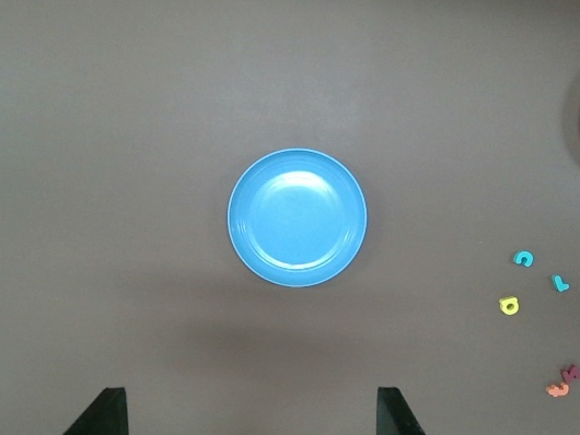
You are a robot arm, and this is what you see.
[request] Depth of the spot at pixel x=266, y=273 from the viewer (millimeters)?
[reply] approx. 611 millimeters
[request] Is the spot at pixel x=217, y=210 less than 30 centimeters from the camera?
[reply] no
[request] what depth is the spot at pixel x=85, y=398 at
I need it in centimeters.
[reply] approx. 64.4 centimeters
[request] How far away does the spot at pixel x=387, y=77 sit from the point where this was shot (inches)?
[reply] approx. 24.1 inches
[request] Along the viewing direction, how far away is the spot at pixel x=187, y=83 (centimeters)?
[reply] approx. 60.8 centimeters
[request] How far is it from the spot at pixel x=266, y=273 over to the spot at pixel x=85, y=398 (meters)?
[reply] approx. 0.354 meters
